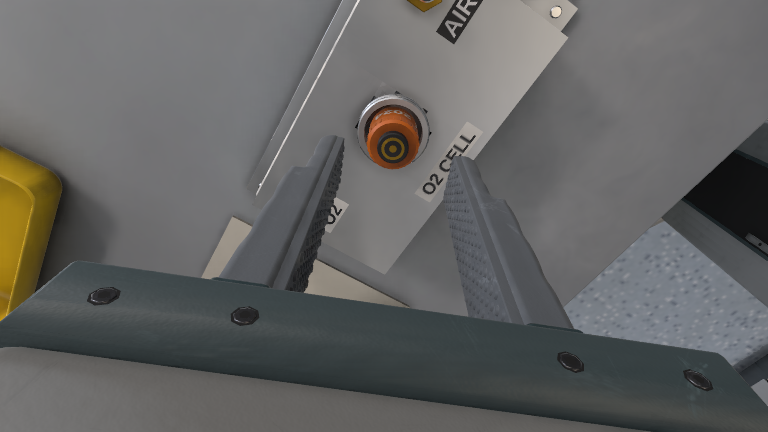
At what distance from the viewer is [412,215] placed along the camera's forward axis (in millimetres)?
295

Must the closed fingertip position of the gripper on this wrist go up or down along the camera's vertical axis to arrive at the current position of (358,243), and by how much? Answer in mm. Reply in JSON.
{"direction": "down", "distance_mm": 44}

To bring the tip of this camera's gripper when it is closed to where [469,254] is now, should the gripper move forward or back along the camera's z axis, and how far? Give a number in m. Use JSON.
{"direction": "back", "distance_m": 0.063}

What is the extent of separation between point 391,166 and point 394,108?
38 millimetres

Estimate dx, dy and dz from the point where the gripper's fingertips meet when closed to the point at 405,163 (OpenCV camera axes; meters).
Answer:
(0.007, -0.007, 0.036)

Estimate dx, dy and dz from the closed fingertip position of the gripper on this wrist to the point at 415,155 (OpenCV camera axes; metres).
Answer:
(0.013, -0.012, 0.034)

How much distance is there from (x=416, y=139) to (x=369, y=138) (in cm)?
2.7

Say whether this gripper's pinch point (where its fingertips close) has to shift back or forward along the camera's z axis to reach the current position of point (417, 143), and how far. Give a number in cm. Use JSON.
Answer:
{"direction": "forward", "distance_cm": 3.1}

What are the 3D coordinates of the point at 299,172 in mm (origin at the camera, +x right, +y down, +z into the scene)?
(-32, -16, 154)

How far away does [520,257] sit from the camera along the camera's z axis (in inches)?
4.90

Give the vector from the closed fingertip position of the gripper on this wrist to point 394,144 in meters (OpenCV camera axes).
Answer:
(0.000, -0.017, 0.025)

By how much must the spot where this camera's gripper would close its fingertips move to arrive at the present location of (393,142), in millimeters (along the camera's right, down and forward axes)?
(0, -18, 25)

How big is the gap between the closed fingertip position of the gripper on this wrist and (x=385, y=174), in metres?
0.07

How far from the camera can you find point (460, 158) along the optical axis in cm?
19.9

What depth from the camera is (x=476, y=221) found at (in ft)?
0.47

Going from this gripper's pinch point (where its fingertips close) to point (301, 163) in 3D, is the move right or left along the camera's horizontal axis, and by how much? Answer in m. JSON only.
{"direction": "left", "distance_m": 0.062}

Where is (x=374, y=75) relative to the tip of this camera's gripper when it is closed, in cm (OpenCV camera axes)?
(-1.2, -6.2, 4.4)

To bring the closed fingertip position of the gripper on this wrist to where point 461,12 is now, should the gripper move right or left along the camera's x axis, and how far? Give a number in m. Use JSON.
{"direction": "right", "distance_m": 0.038}

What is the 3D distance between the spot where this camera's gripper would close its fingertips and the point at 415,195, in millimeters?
83
